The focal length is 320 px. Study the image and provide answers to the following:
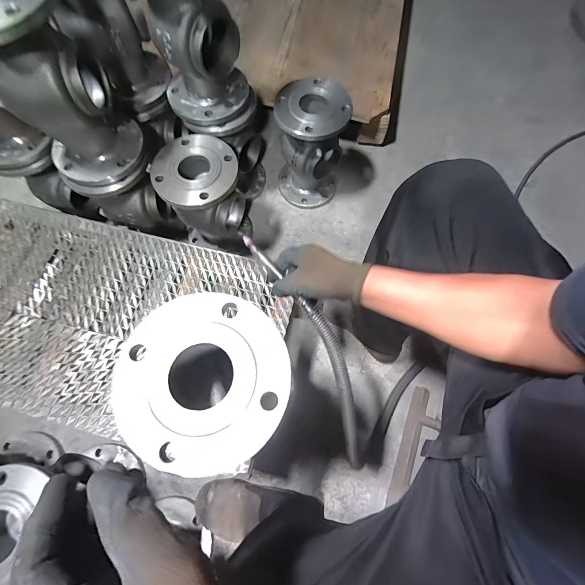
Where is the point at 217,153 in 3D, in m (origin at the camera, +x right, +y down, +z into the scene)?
(-0.157, -0.291, 0.666)

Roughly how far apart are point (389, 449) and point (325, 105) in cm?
80.9

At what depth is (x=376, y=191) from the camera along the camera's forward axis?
0.96 meters

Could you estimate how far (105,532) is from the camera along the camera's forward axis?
17.8 cm

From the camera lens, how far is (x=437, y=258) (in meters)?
0.41

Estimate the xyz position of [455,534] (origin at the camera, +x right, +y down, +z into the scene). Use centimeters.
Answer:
(18.4, 27.5, 36.0)

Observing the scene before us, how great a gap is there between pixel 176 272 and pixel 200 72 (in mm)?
379

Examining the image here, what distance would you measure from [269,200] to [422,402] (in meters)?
0.68

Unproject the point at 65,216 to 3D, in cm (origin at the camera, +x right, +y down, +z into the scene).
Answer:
(-49.4, -16.5, 69.1)

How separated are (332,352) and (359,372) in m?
0.37

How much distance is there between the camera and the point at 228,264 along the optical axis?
66.5 cm

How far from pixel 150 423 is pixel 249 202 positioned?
73.8cm

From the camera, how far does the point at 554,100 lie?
1250mm

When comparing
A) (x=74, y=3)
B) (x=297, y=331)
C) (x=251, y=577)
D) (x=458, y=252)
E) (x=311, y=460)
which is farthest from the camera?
(x=297, y=331)

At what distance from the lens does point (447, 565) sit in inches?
13.29

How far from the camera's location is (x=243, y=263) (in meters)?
0.67

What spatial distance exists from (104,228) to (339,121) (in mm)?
575

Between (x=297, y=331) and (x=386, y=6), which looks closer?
(x=297, y=331)

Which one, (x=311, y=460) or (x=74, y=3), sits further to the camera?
(x=311, y=460)

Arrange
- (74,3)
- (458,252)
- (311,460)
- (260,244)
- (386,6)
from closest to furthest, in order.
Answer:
(458,252)
(74,3)
(311,460)
(260,244)
(386,6)

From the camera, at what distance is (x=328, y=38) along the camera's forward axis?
0.98 meters

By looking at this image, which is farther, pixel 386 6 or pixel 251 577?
pixel 386 6

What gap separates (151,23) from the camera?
55.1 cm
